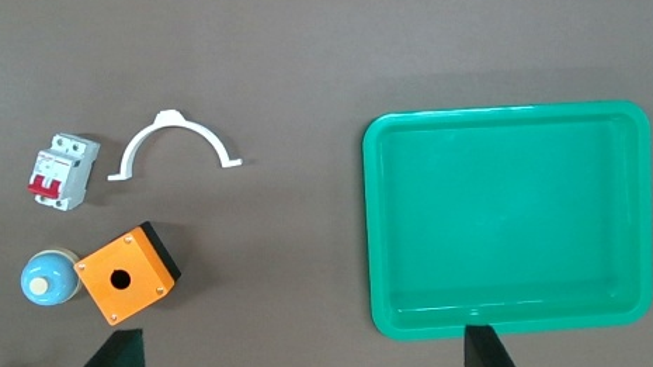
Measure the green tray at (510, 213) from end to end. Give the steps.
Actual size ≈ 33.5 cm
Opposite edges: (368, 228), (650, 212)
Apparent size = √((650 − 368)² + (228 − 212)²) = 282 px
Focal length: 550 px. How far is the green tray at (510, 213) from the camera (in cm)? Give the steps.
Depth = focal length × actual size / apparent size = 550 × 33.5 / 282 = 65.3 cm
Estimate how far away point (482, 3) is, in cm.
63.5
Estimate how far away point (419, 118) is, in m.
0.62
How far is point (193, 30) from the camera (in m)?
0.62
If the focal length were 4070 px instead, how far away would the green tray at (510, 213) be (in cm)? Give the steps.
Depth = focal length × actual size / apparent size = 4070 × 33.5 / 282 = 483.5 cm
